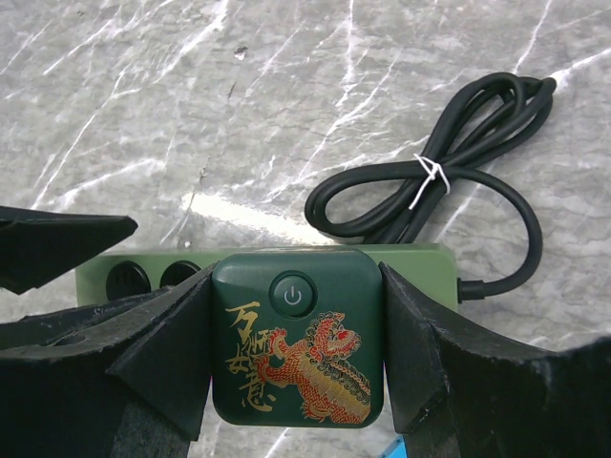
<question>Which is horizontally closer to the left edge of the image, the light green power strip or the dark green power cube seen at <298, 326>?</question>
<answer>the dark green power cube</answer>
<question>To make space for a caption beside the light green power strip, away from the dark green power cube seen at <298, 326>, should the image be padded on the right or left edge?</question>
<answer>right</answer>
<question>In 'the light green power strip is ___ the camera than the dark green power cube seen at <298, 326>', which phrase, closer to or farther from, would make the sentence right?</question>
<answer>farther from</answer>
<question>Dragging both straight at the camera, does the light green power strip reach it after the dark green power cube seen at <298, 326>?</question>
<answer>yes</answer>
